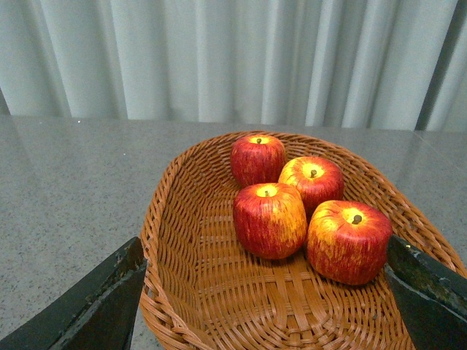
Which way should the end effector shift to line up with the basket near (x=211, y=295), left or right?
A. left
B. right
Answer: A
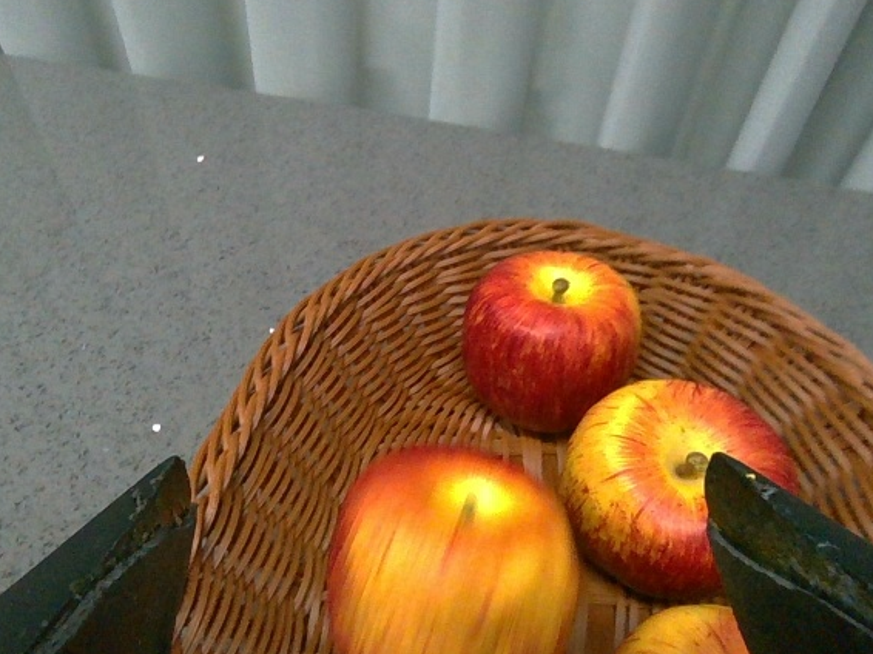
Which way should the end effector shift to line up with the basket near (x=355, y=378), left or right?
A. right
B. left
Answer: B
